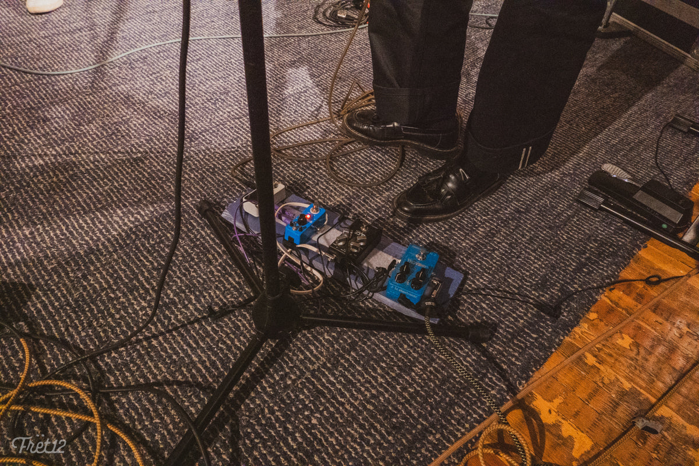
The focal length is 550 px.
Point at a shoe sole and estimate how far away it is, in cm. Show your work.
Pixel: (406, 143)
Edges: (342, 127), (454, 152)
Span in pixels = √((454 - 342)² + (152 - 127)²) = 115 px
Physical span ≈ 27.2 cm
Depth = focal length · physical span / span in pixels = 550 · 27.2 / 115 = 130.1 cm
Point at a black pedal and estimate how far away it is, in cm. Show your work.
Pixel: (646, 201)
Edges: (590, 176), (689, 219)
Span in pixels = √((689 - 590)² + (219 - 176)²) = 108 px
Physical span ≈ 23.5 cm
Depth = focal length · physical span / span in pixels = 550 · 23.5 / 108 = 119.7 cm
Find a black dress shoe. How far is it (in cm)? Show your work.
Pixel: (401, 133)
Edges: (342, 122), (457, 144)
Span in pixels = √((457 - 342)² + (144 - 122)²) = 117 px
Physical span ≈ 27.6 cm
Depth = focal length · physical span / span in pixels = 550 · 27.6 / 117 = 129.7 cm
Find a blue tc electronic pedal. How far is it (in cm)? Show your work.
Pixel: (412, 274)
Edges: (395, 300), (427, 251)
Span in pixels = √((427 - 395)² + (300 - 251)²) = 59 px
Physical span ≈ 10.6 cm
Depth = focal length · physical span / span in pixels = 550 · 10.6 / 59 = 98.8 cm
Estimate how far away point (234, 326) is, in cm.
100.8
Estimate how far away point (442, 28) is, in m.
1.12
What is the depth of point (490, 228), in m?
1.19
